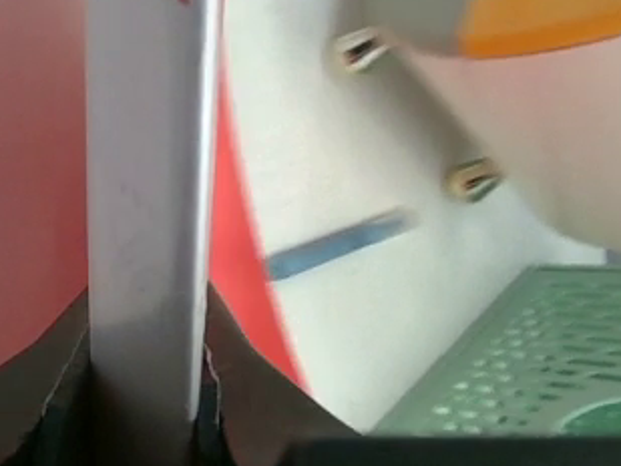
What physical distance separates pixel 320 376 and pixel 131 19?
353 millimetres

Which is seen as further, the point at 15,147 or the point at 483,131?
the point at 483,131

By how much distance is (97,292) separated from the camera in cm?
9.0

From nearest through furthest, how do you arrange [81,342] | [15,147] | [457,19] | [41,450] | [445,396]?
1. [41,450]
2. [81,342]
3. [15,147]
4. [457,19]
5. [445,396]

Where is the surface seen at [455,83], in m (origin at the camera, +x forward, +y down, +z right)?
(0.378, -0.070, 0.066)

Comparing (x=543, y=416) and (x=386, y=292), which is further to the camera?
(x=386, y=292)

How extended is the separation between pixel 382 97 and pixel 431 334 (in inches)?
5.66

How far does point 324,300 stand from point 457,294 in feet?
0.409

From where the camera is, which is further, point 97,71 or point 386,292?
point 386,292

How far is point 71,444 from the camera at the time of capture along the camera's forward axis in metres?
0.083

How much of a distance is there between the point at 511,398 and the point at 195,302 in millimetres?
376

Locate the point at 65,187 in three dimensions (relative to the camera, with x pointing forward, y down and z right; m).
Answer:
(0.305, -0.018, -0.098)

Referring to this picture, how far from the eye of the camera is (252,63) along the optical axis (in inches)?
15.21

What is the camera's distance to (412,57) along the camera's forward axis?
1.277 feet

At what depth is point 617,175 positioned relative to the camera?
0.385m

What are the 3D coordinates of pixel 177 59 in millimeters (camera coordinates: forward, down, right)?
(76, -17, -13)

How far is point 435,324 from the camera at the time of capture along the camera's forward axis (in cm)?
49.2

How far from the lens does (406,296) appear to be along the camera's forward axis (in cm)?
47.3

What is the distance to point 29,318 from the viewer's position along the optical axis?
29.1 cm

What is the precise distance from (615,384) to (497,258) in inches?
5.67

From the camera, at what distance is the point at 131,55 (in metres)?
0.078

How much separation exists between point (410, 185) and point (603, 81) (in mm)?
163

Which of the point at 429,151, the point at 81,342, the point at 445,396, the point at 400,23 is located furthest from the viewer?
the point at 429,151
